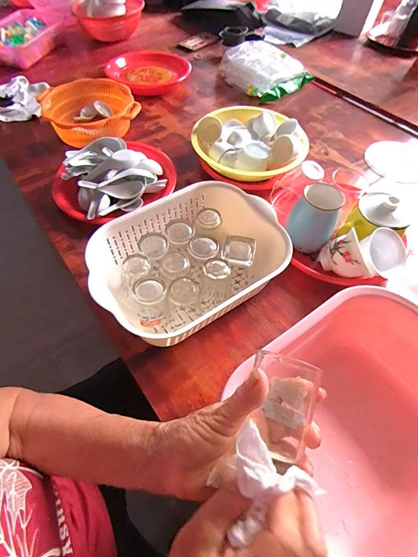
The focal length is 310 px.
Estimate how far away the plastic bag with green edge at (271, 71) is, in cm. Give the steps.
Edge pixels: (226, 50), (298, 90)
True size: about 25.5 cm
Size in pixels = sqrt((298 - 226)^2 + (90 - 50)^2) = 82 px
Distance = focal length * true size / size in pixels = 310 * 25.5 / 82 = 96.4 cm
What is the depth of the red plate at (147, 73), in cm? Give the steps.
Edge pixels: (104, 73), (191, 69)
True size: about 28.4 cm
Size in pixels = sqrt((191 - 104)^2 + (73 - 69)^2) = 87 px
Distance = focal length * true size / size in pixels = 310 * 28.4 / 87 = 101.2 cm
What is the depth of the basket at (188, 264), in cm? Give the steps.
Edge pixels: (103, 309), (270, 205)
True size: about 32.5 cm
Size in pixels = sqrt((270 - 103)^2 + (309 - 205)^2) = 197 px
Distance = focal length * true size / size in pixels = 310 * 32.5 / 197 = 51.1 cm
